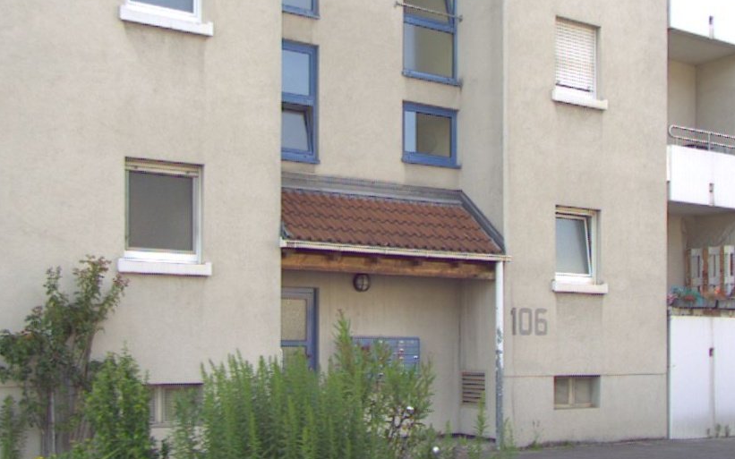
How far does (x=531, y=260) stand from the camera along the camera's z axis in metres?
13.3

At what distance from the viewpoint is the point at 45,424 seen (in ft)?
29.9

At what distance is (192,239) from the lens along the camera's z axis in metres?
10.5

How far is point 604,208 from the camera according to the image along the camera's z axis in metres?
14.2

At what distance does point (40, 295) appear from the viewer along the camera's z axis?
912cm

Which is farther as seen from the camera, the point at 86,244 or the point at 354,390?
the point at 86,244

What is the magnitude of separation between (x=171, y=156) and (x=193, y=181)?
1.31ft

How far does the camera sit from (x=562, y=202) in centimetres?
1389

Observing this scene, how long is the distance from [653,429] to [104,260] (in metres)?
9.44

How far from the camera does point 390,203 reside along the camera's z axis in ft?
42.2

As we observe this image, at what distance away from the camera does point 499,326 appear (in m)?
12.9

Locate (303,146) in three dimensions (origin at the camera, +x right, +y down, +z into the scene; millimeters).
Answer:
(-927, -1102, 12568)

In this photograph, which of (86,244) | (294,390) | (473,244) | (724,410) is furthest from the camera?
(724,410)

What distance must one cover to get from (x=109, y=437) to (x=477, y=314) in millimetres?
8195

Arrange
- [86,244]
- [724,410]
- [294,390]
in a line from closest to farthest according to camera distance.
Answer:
[294,390] < [86,244] < [724,410]

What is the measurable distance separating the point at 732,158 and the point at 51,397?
1232cm

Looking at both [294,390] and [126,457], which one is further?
[126,457]

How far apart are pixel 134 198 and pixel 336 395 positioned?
212 inches

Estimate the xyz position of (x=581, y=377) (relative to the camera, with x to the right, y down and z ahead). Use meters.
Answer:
(3.35, 2.25, 13.91)

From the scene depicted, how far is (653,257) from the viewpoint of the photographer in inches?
581

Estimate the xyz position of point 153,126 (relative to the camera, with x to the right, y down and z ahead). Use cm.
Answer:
(-249, -114, 1030)

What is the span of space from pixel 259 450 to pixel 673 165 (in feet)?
39.3

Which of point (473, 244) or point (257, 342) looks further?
point (473, 244)
